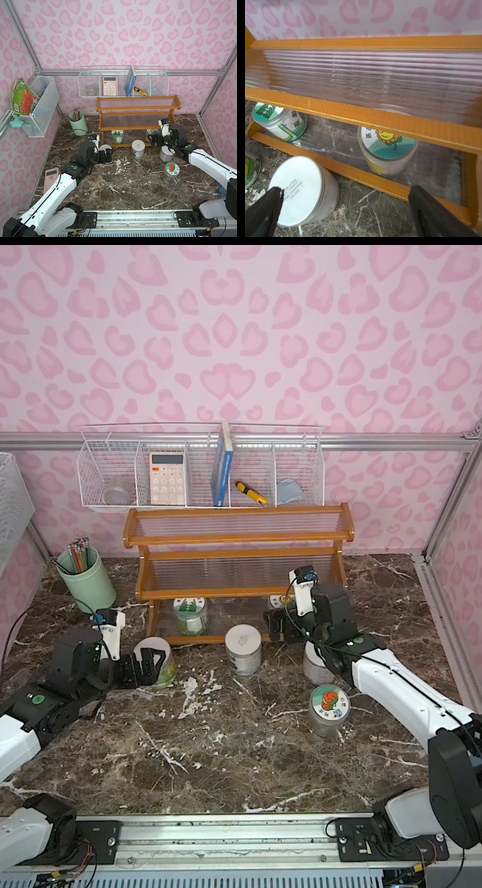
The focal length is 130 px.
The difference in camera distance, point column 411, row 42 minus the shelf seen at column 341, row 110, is 4.3 centimetres.
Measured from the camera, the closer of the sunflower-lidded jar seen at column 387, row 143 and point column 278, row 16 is the sunflower-lidded jar seen at column 387, row 143.
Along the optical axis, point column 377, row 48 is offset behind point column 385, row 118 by 6.4 centimetres.
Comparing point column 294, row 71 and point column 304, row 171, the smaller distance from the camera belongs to point column 304, row 171.
